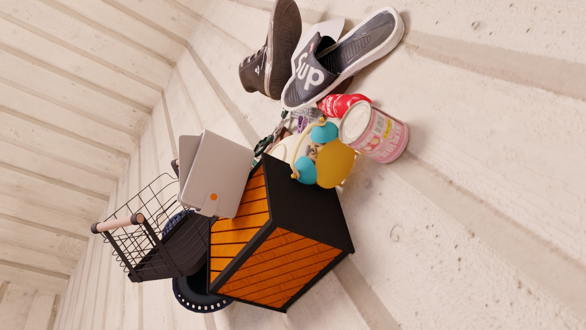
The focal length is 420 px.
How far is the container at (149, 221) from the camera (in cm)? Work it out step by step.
Edge pixels: (133, 196), (193, 274)
True span parallel to the image plane ~ 17.8 cm
Span in pixels = sqrt((193 - 133)**2 + (274 - 196)**2) = 98 px
Depth = focal length * true span / span in pixels = 420 * 17.8 / 98 = 76.3 cm
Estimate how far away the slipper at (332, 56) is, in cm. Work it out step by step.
Edge pixels: (280, 99), (400, 17)
True span parallel to the image plane ~ 26.0 cm
Span in pixels = sqrt((400 - 280)**2 + (99 - 17)**2) = 145 px
Depth = focal length * true span / span in pixels = 420 * 26.0 / 145 = 75.3 cm
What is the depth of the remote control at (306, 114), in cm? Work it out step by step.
Edge pixels: (292, 111), (320, 117)
True span parallel to the image plane ~ 5.8 cm
Span in pixels = sqrt((320 - 292)**2 + (117 - 111)**2) = 29 px
Depth = focal length * true span / span in pixels = 420 * 5.8 / 29 = 84.0 cm
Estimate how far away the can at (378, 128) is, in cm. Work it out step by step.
Edge pixels: (343, 115), (403, 151)
True span parallel to the image plane ~ 9.9 cm
Span in pixels = sqrt((403 - 343)**2 + (151 - 115)**2) = 70 px
Depth = focal length * true span / span in pixels = 420 * 9.9 / 70 = 59.4 cm
